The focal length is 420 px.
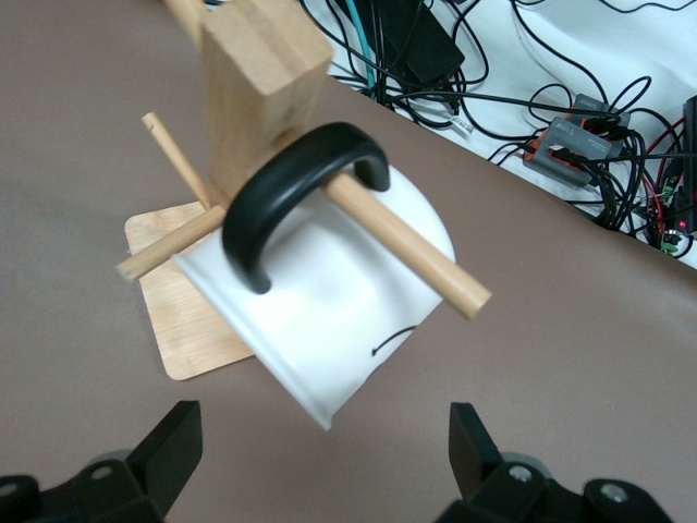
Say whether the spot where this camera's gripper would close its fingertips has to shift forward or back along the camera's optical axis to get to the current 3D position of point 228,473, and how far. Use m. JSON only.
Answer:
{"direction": "forward", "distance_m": 0.223}

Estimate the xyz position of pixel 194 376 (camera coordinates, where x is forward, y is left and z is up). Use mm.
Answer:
(389, 146, -102)

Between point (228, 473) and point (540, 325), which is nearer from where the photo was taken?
point (228, 473)

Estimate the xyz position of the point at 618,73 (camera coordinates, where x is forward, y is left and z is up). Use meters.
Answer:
(0.673, -0.428, 0.310)

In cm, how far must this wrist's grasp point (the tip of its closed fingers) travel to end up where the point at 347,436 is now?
28.4

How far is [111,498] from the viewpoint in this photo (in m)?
0.095

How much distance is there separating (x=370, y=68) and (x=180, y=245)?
1.307 feet

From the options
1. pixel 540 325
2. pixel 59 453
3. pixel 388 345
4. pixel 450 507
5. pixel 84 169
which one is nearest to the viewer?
pixel 450 507

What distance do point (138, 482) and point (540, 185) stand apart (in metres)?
0.592

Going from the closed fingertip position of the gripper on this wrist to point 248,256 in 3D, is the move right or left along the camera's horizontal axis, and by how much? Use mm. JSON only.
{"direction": "left", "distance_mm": 20}

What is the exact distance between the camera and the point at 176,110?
444mm

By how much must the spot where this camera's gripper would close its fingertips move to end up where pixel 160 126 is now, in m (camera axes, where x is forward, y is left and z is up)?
(0.099, 0.110, 0.149)

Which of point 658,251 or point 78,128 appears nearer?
point 78,128

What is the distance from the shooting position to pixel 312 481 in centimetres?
40.7

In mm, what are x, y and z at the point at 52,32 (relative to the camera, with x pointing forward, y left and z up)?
(424, 302, 237)

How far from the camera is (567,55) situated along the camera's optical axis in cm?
64.7

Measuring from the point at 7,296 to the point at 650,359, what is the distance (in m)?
0.735

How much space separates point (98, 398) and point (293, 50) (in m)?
0.377

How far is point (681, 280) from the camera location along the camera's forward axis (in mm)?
605

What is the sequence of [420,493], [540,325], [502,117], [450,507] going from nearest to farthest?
[450,507] → [420,493] → [540,325] → [502,117]

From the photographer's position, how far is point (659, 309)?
58.2cm

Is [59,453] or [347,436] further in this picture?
[347,436]

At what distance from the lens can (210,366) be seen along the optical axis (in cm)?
39.4

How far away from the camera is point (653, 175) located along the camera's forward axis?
2.125 feet

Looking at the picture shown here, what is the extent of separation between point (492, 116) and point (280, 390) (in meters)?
0.452

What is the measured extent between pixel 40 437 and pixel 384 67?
51.2cm

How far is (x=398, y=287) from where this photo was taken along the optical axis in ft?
0.513
